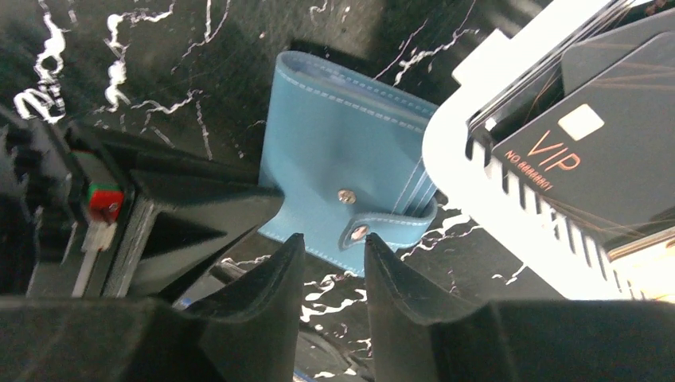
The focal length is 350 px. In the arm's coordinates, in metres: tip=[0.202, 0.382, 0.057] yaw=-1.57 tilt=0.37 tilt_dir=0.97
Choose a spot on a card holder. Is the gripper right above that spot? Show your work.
Card holder: at (343, 165)
Going straight down, the gripper lands at: (347, 207)
Gap right in the image ≈ -0.002 m
Gap up in the image ≈ 0.025 m
Image right, in the arm's axes = (cos(yaw), sin(yaw)) = (cos(-1.57), sin(-1.57)) = (0.001, -1.000)
Image up, in the arm's axes = (-sin(yaw), cos(yaw)) = (1.000, 0.001)
Move = gap right × image right + gap up × image up = -0.002 × (0.001, -1.000) + 0.025 × (1.000, 0.001) = (0.025, 0.002) m
Target = tip + move = (0.202, 0.382) + (0.025, 0.002) = (0.227, 0.384) m
Distance to move = √(0.025² + 0.002²) = 0.025 m
Lined up (within 0.02 m)? 0.025 ≥ 0.02, so no
